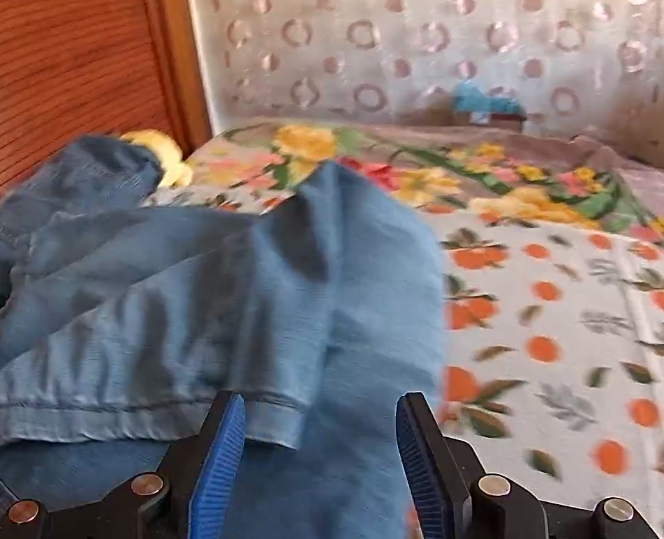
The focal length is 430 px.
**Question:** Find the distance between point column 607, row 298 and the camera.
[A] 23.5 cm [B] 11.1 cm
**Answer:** A

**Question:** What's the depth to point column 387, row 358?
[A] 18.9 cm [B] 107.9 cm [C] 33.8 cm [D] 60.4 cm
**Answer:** A

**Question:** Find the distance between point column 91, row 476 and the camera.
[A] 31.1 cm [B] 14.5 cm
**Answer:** B

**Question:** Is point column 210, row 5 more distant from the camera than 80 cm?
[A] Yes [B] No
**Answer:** A

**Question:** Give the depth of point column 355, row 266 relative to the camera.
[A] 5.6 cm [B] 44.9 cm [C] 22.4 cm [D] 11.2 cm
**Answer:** C

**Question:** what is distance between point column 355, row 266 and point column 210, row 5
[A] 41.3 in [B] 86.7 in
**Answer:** B

